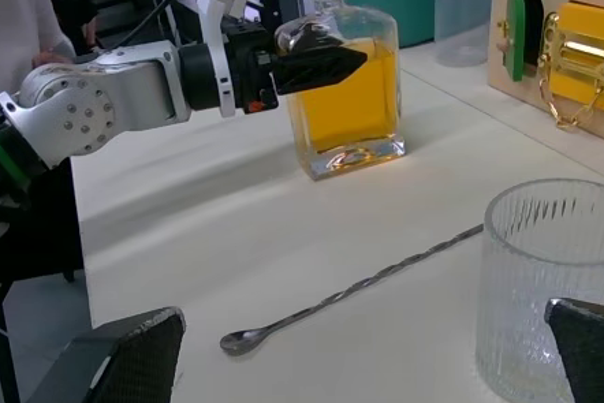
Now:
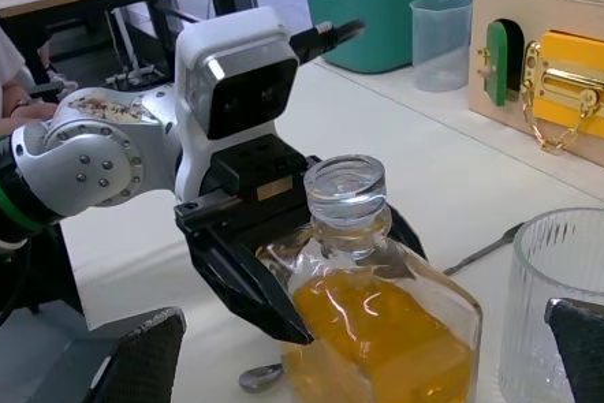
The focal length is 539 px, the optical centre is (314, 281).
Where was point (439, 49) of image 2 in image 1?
[461, 24]
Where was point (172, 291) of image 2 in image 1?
[169, 255]
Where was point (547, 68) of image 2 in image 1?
[564, 41]
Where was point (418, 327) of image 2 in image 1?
moved
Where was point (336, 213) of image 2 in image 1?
moved
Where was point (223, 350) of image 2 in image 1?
[209, 313]
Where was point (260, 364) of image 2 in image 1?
[242, 327]
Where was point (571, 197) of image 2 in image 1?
[580, 175]
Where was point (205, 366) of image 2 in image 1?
[190, 327]
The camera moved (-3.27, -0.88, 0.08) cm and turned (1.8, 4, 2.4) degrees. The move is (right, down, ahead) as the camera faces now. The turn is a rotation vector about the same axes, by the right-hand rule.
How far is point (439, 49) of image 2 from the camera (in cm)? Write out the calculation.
Same point in image 1: (461, 24)
Lens distortion: small
Without the rotation = (461, 24) rotated by (-1.8, -4, -2.4) degrees = (409, 43)
Parallax in x = 409 − 439 = -30 px
Pixels from centre = 409 − 314 = 95 px
Depth = (focal length × move right − pixels from centre × move ahead) / parallax = (539 × (-3.27) − 95 × 0.08) / (-30) = (-1762.53 − 7.6) / (-30) = -1770.13 / (-30) = 59.0 cm
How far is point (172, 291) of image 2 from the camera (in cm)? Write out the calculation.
Same point in image 1: (169, 255)
Lens distortion: small
Without the rotation = (169, 255) rotated by (-1.8, -4, -2.4) degrees = (127, 279)
Parallax in x = 127 − 172 = -45 px
Pixels from centre = 127 − 314 = -187 px
Depth = (focal length × move right − pixels from centre × move ahead) / parallax = (539 × (-3.27) − (-187) × 0.08) / (-45) = (-1762.53 − (-14.96)) / (-45) = -1747.57 / (-45) = 38.8 cm
